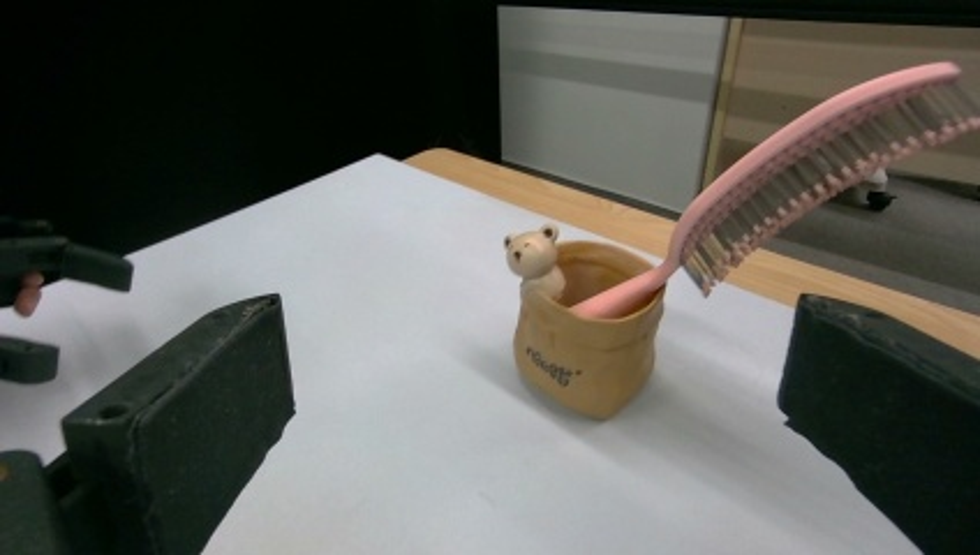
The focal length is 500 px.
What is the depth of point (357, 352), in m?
0.352
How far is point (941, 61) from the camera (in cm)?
102.2
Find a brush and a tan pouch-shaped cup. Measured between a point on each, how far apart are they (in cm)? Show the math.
Brush: pixel (900, 114), depth ≈ 17.1 cm
Tan pouch-shaped cup: pixel (583, 357), depth ≈ 26.2 cm
Difference in the image plane ≈ 13.4 cm
Depth difference = 26.2 - 17.1 = 9.1 cm
Straight-line distance = sqrt(difference in the image plane^2 + depth difference^2) = sqrt(13.4^2 + 9.1^2) = 16.2 cm
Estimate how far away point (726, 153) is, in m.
1.407
